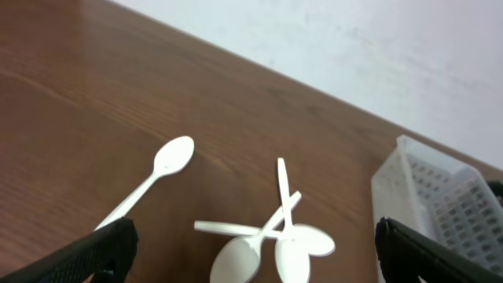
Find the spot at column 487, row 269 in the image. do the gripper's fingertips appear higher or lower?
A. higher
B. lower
A. higher
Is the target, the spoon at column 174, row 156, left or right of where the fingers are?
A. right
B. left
B. left
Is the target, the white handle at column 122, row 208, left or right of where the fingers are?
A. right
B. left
B. left
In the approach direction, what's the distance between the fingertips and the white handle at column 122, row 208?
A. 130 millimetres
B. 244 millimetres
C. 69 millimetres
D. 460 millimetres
A. 130 millimetres
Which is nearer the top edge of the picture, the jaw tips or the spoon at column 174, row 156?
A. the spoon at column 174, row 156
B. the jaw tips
A. the spoon at column 174, row 156
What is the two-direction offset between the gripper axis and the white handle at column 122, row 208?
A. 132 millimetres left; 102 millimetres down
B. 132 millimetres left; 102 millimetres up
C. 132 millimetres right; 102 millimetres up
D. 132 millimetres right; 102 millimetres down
A. 132 millimetres left; 102 millimetres down
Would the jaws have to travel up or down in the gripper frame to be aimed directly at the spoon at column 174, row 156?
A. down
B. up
A. down
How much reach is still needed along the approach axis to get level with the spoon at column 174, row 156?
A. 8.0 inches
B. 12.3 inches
A. 8.0 inches
